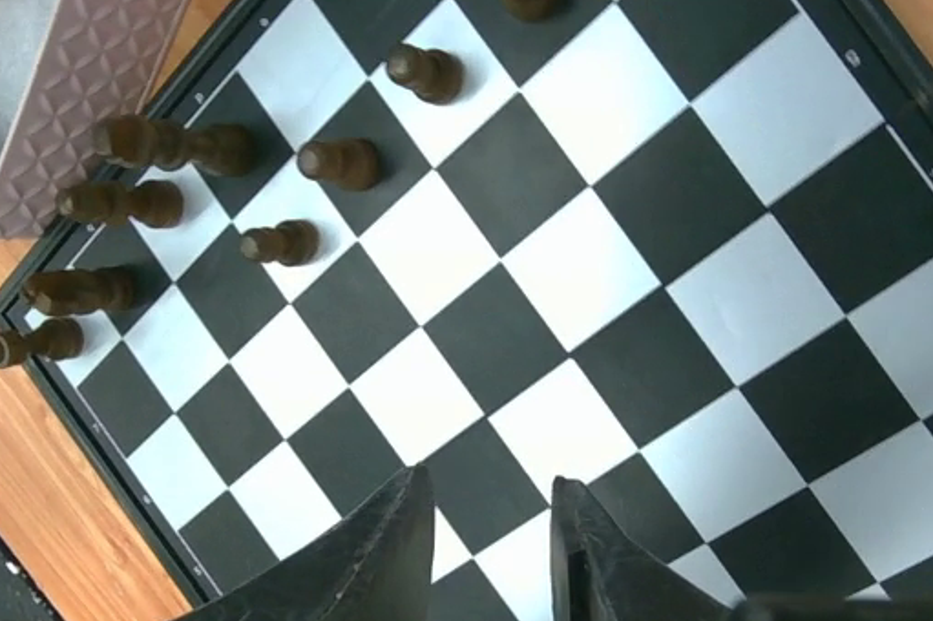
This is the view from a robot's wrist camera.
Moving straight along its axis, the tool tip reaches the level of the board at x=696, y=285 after 3.4 in.
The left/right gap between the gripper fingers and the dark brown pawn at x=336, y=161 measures 1.9 in left.
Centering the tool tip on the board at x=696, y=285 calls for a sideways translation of 2.2 in right.
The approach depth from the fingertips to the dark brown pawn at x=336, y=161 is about 4.7 in.
